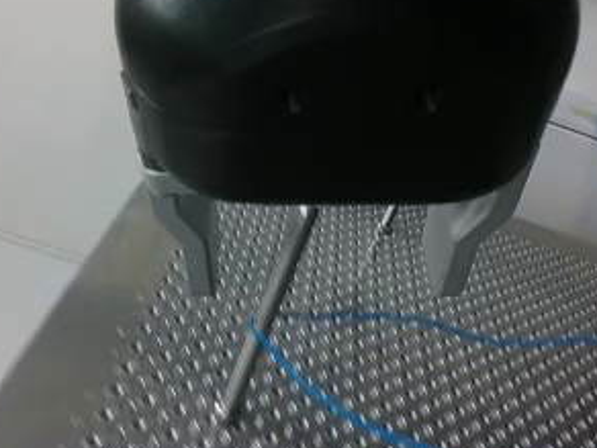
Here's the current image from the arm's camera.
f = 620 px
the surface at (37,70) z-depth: 126.7cm
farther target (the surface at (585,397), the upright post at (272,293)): the surface at (585,397)
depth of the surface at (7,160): 137.1cm
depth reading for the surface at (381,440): 41.5cm
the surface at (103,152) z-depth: 134.9cm
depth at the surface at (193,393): 39.4cm
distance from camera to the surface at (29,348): 38.0cm
